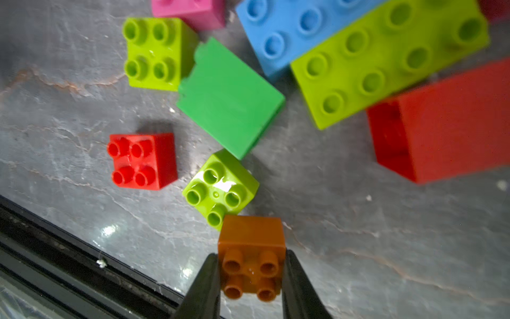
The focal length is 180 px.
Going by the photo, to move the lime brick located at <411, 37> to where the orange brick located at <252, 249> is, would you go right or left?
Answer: Left
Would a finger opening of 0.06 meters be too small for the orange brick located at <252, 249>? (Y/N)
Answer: N
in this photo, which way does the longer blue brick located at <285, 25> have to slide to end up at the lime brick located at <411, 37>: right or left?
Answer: Right
